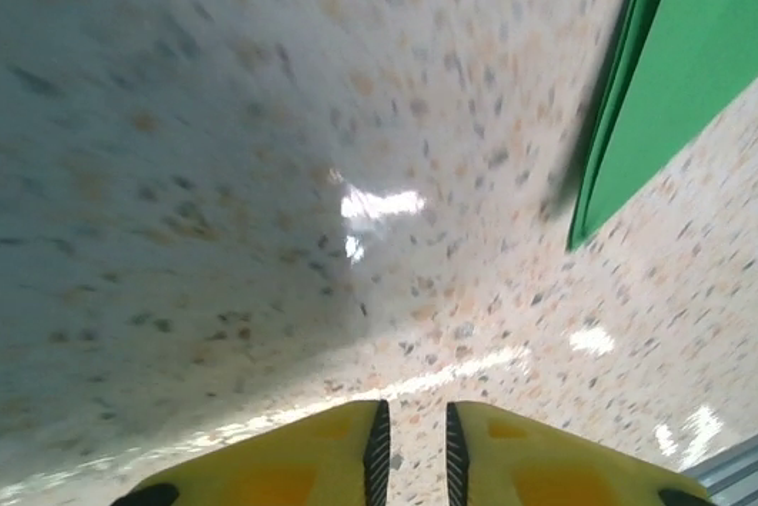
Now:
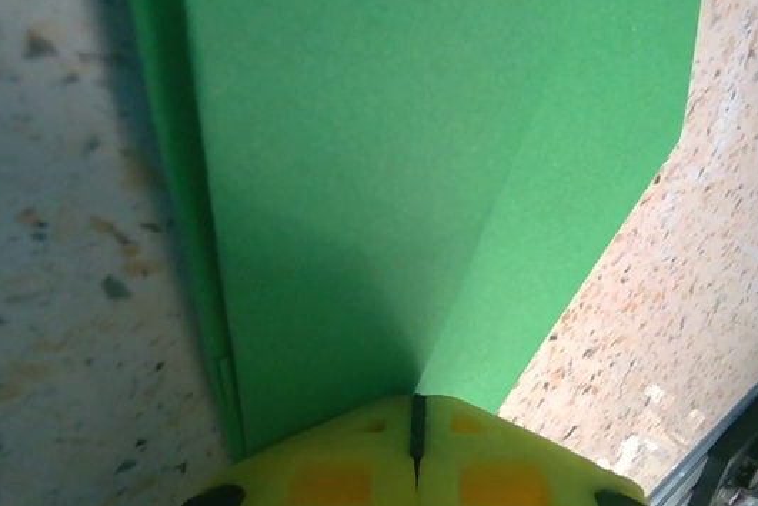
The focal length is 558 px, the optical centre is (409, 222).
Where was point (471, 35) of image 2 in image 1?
out of view
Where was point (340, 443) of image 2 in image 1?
on the gripper
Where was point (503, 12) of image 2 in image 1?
out of view
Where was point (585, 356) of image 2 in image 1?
out of view
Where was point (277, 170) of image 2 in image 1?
out of view
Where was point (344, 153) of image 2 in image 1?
out of view
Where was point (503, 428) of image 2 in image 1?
on the gripper
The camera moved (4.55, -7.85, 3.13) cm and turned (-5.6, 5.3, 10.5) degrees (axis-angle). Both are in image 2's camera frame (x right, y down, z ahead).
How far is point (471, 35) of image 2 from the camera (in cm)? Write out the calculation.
In image 1: out of view, so can't triangulate
Depth by eye: about 6.8 cm
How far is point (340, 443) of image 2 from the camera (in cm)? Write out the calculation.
In image 1: it moves with the camera, so can't triangulate
Depth by eye: about 7.2 cm
